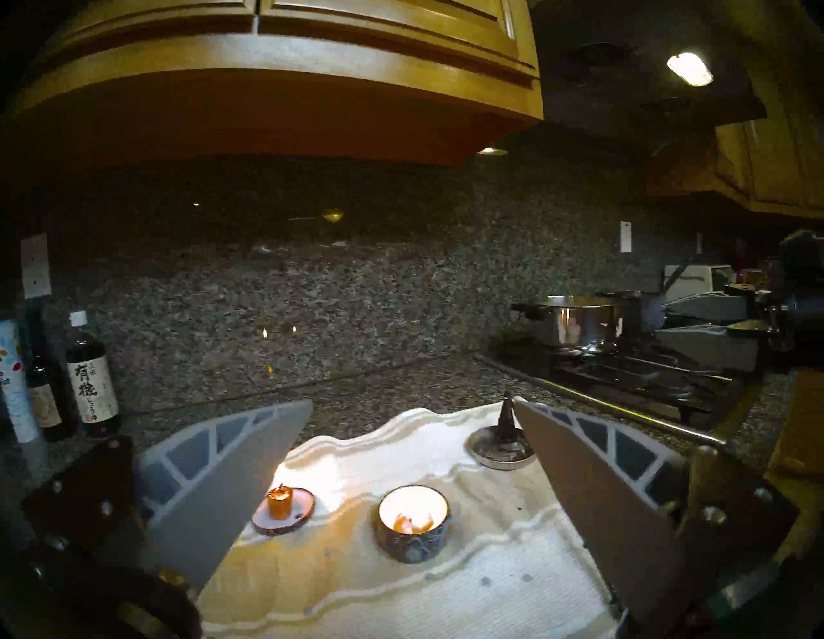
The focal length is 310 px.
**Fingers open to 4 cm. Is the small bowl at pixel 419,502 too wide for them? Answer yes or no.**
yes

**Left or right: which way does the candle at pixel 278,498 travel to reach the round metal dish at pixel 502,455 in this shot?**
right

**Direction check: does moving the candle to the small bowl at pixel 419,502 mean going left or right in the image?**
right

